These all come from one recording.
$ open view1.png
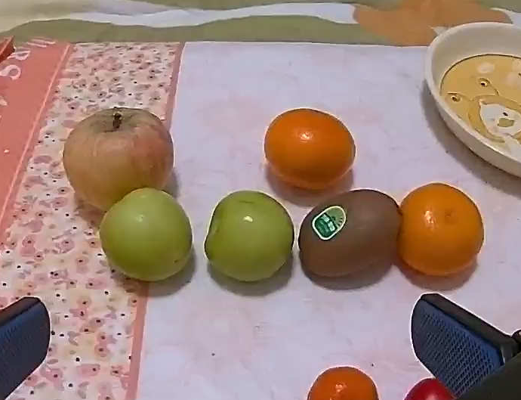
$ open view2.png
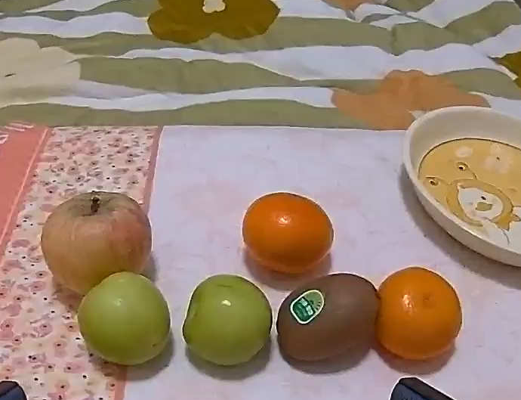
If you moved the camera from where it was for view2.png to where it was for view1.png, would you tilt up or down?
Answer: Down.
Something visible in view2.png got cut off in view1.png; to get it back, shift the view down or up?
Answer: Up.
